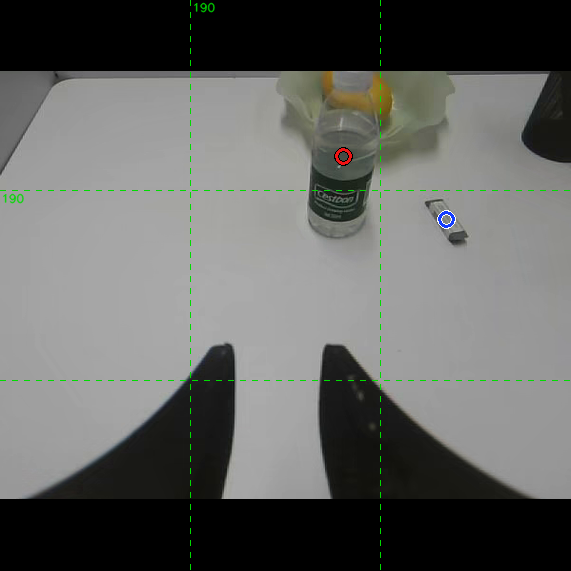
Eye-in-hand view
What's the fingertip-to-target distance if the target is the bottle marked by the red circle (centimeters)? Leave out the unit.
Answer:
31.3
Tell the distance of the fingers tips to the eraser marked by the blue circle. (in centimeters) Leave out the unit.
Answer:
40.8
